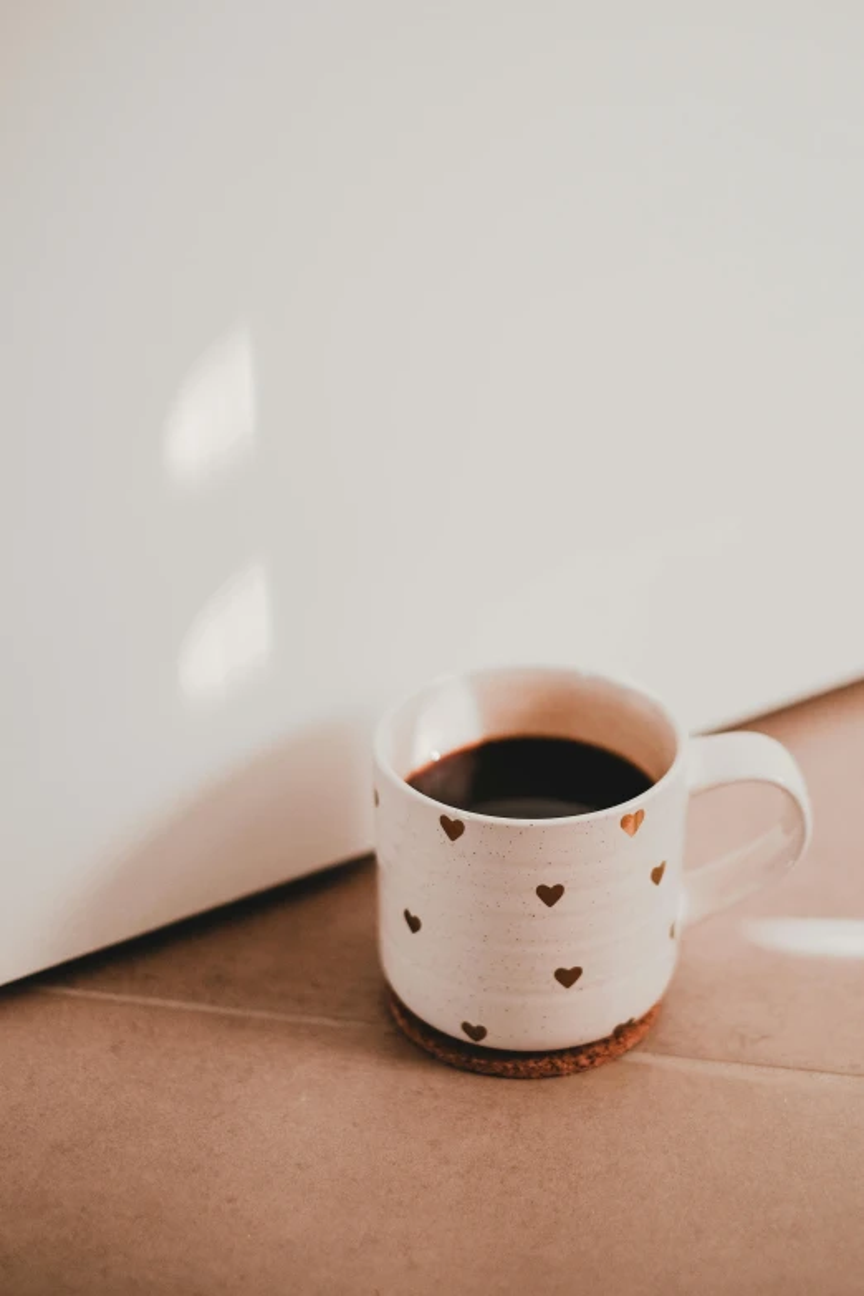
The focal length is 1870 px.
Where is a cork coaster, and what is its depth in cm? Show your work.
Position in the image: (510, 1056)
Opposite edges: (401, 1030), (636, 1043)
Apparent size = sqrt((636 - 401)**2 + (1043 - 1030)**2) = 235 px
True size ~ 6.5 cm
Depth = focal length * true size / apparent size = 1870 * 6.5 / 235 = 51.7 cm
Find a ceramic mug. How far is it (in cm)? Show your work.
Position in the image: (560, 876)
Opposite edges: (384, 969), (765, 737)
Apparent size = sqrt((765 - 384)**2 + (969 - 737)**2) = 446 px
True size ~ 12.2 cm
Depth = focal length * true size / apparent size = 1870 * 12.2 / 446 = 51.2 cm
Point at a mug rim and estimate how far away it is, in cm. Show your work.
Position in the image: (528, 669)
Opposite edges: (373, 745), (684, 739)
Apparent size = sqrt((684 - 373)**2 + (745 - 739)**2) = 311 px
True size ~ 8.9 cm
Depth = focal length * true size / apparent size = 1870 * 8.9 / 311 = 53.5 cm
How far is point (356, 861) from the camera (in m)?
0.613
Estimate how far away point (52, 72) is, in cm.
46.7
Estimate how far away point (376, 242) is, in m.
0.524
